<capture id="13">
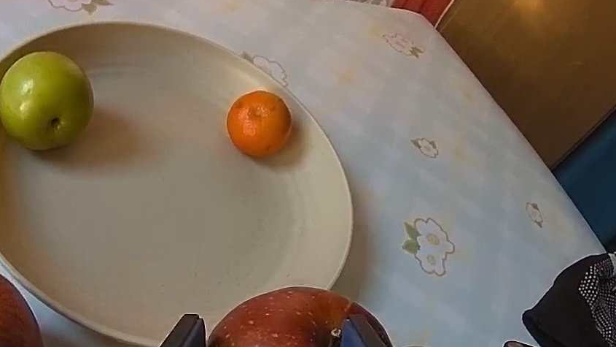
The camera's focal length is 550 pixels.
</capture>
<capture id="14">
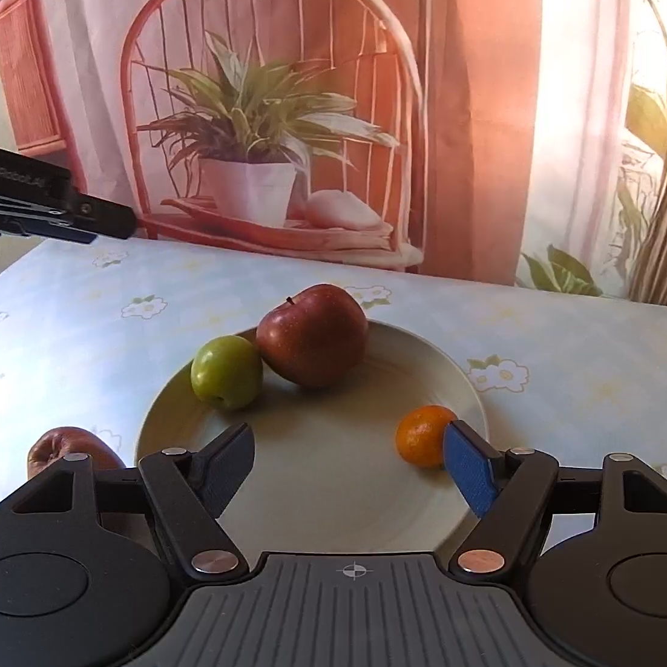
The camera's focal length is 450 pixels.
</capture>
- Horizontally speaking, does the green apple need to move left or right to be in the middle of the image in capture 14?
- Right
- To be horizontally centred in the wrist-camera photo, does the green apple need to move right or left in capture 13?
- Right
